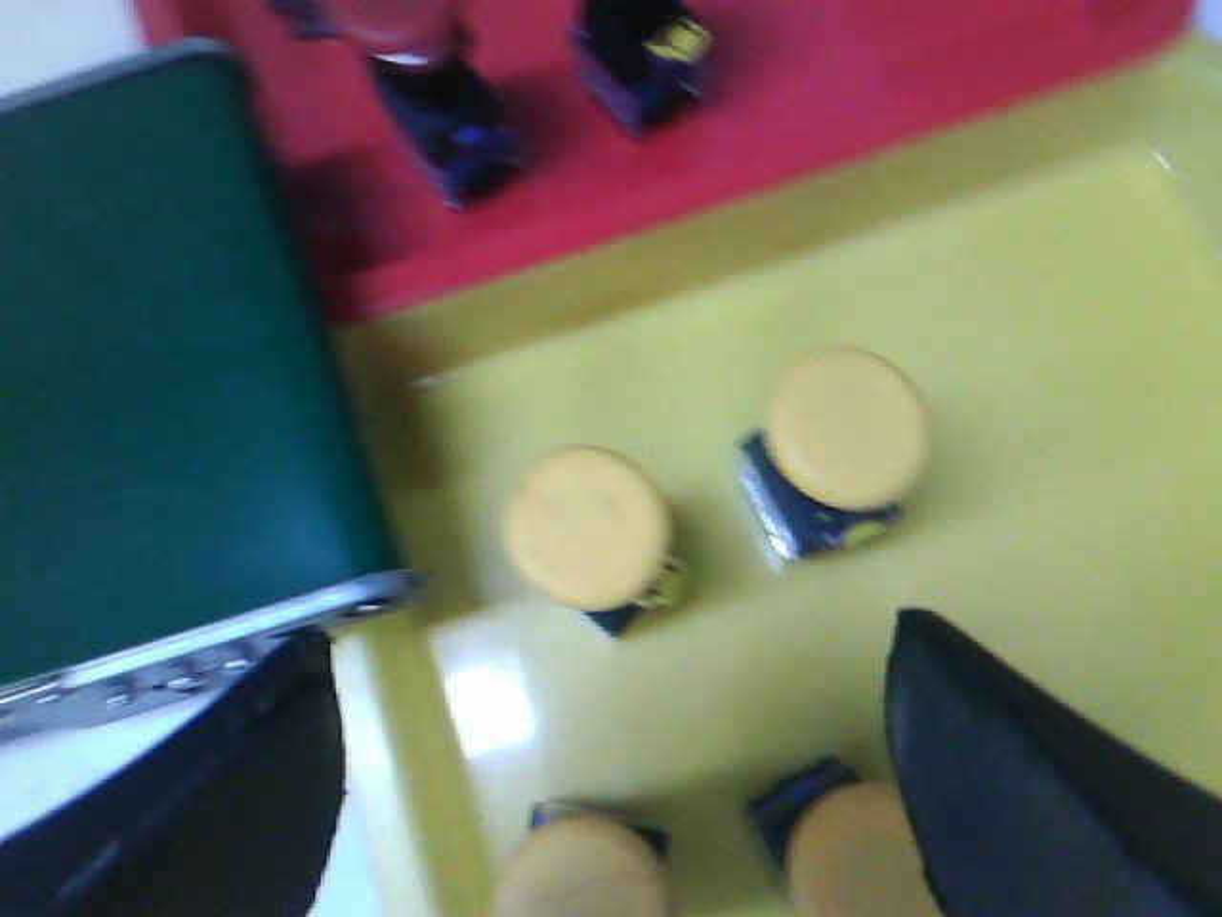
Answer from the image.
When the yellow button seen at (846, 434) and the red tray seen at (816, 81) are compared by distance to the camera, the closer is the yellow button.
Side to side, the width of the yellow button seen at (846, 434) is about 0.04 m.
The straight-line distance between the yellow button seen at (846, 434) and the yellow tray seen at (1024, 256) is 0.14 m.
